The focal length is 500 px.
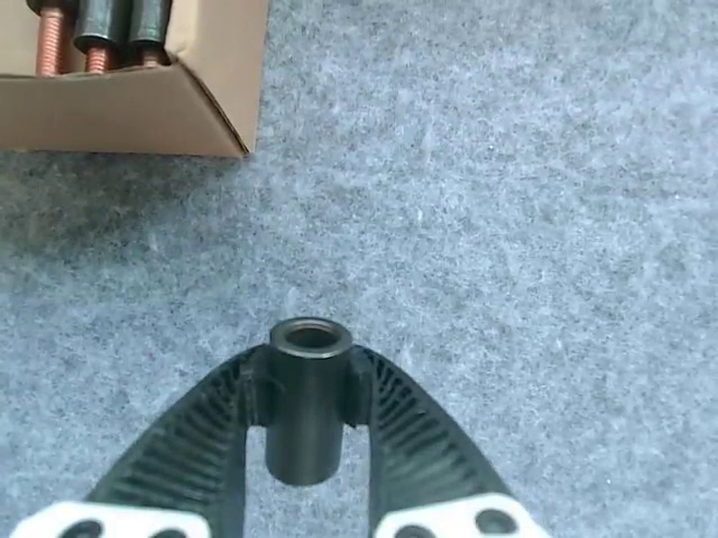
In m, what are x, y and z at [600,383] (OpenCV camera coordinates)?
(0.077, 0.038, 0.167)

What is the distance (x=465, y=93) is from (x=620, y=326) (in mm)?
96

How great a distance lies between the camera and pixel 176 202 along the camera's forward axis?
0.597 ft

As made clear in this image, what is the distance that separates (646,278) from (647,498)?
7.1 centimetres

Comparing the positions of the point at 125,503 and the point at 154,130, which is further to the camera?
the point at 154,130

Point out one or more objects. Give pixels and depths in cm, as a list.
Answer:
- sleeve (305, 416): 11.2 cm

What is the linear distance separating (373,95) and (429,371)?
0.100 m

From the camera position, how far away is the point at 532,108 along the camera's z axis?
0.178 meters

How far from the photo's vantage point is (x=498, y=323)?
0.562 ft

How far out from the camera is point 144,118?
5.81 inches

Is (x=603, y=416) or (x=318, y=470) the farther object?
(x=603, y=416)

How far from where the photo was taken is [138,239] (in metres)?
0.181

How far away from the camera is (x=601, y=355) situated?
0.168 metres

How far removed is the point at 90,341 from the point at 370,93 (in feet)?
0.432

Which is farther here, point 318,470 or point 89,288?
point 89,288

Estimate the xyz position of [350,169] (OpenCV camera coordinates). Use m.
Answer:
(-0.006, -0.036, 0.180)

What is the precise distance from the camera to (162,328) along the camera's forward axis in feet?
0.578

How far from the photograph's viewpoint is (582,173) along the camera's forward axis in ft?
0.577
